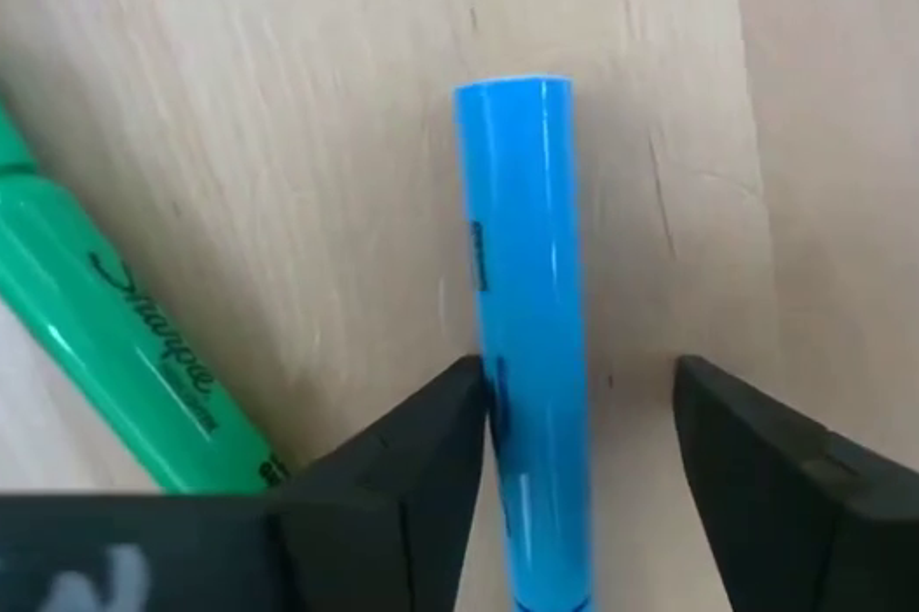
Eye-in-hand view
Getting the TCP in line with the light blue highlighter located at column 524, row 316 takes 0 inches to the left and 1 inch up.
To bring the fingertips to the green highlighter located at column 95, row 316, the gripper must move 3 inches to the left, 1 inch up and 1 inch back.
